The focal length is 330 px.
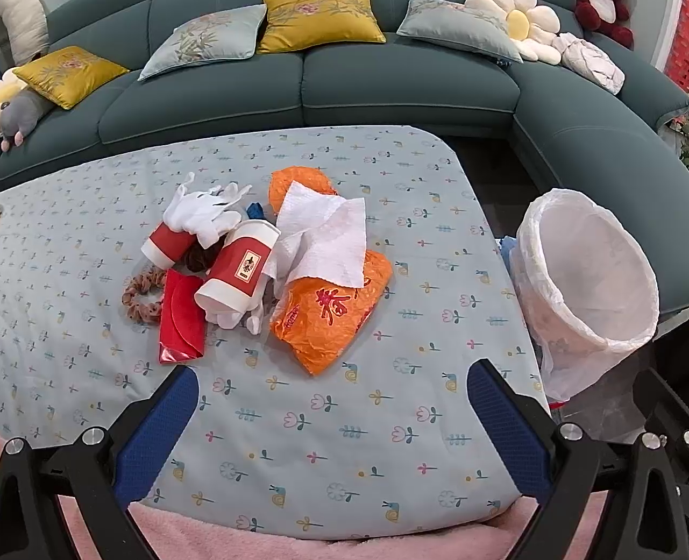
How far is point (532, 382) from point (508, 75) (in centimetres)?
108.3

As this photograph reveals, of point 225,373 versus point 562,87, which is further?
point 562,87

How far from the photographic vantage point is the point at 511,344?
0.316 meters

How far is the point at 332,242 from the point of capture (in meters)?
0.338

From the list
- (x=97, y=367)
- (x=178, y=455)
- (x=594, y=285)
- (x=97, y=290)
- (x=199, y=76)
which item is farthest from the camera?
(x=199, y=76)

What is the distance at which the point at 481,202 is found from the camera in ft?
3.484

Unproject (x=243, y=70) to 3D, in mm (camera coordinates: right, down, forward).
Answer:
(-299, -632, 822)

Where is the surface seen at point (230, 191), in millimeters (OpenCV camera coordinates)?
(-137, -107, 374)

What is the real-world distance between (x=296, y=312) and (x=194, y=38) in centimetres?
106.4

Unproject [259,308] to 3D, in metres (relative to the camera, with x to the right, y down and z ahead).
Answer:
(-0.086, 0.029, 0.329)

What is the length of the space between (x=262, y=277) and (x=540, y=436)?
0.965ft

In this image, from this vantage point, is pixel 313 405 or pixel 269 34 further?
pixel 269 34

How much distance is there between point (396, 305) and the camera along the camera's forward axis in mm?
345

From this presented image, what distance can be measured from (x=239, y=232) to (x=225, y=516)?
27.0 centimetres

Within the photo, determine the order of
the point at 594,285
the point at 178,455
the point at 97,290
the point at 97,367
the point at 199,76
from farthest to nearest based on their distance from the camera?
the point at 199,76 → the point at 594,285 → the point at 97,290 → the point at 97,367 → the point at 178,455

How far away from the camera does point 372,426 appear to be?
275 millimetres

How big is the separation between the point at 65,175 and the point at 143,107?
1.401 feet

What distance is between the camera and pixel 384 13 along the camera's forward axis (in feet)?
3.316

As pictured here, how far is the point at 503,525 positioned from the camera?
8.69 inches

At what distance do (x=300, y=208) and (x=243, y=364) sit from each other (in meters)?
0.181

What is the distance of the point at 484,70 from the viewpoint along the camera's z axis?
2.756 feet

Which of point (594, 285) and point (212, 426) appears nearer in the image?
point (212, 426)

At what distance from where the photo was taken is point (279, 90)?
822 mm
